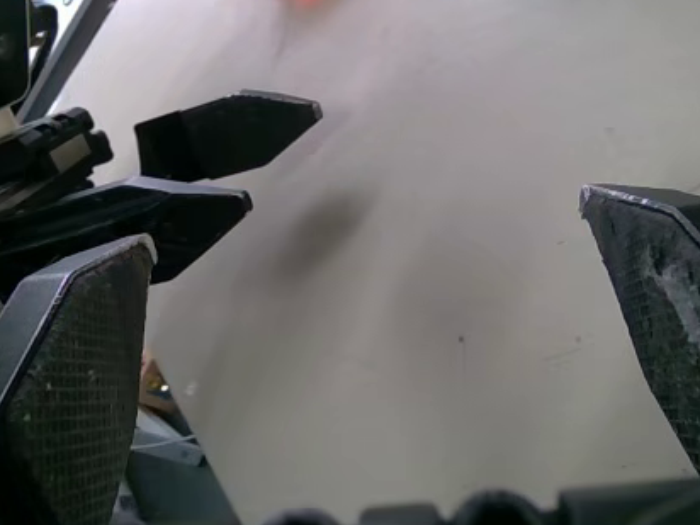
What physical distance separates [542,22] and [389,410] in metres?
0.11

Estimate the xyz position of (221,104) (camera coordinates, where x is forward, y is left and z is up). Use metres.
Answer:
(0.227, 0.044, 0.055)

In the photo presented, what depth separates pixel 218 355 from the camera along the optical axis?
0.22 metres

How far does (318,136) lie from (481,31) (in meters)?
0.07

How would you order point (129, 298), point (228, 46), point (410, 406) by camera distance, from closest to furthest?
1. point (129, 298)
2. point (410, 406)
3. point (228, 46)

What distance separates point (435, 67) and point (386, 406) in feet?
0.36

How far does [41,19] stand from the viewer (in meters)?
0.21

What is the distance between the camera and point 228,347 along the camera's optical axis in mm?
220

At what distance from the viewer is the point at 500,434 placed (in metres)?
0.14

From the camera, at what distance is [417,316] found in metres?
0.17

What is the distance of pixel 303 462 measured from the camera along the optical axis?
172 mm

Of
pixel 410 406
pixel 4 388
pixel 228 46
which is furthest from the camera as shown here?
pixel 228 46

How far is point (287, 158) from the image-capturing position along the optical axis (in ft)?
0.81

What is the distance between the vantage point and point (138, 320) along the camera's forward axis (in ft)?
0.32

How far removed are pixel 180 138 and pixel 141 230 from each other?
7.6cm

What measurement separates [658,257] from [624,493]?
37mm

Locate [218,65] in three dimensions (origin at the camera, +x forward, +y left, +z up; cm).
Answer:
(35.5, 7.1, 10.7)

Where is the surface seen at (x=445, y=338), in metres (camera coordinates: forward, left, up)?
(0.157, -0.022, -0.017)

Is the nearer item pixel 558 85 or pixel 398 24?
pixel 558 85

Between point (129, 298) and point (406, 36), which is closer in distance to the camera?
point (129, 298)

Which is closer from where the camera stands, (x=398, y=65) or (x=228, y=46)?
(x=398, y=65)

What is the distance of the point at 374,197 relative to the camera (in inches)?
7.91

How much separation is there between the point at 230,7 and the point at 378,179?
235mm
